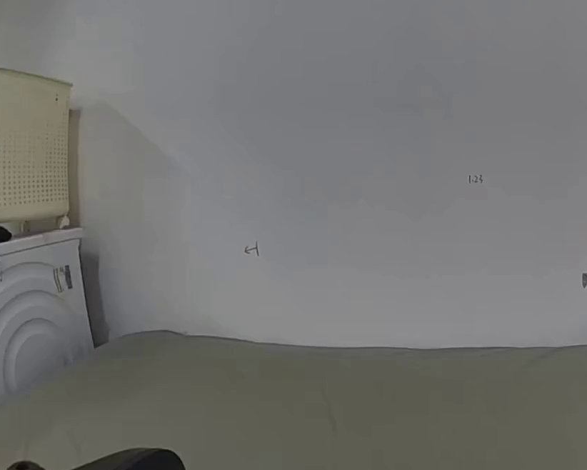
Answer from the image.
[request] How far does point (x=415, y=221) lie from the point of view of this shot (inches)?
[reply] 41.7 in
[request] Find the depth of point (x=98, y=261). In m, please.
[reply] 1.392 m
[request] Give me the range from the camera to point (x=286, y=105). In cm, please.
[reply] 114.5 cm
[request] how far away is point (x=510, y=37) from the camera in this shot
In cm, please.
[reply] 94.1 cm
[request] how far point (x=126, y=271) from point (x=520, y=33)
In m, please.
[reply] 1.439 m
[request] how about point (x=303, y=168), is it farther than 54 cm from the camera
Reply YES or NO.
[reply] YES
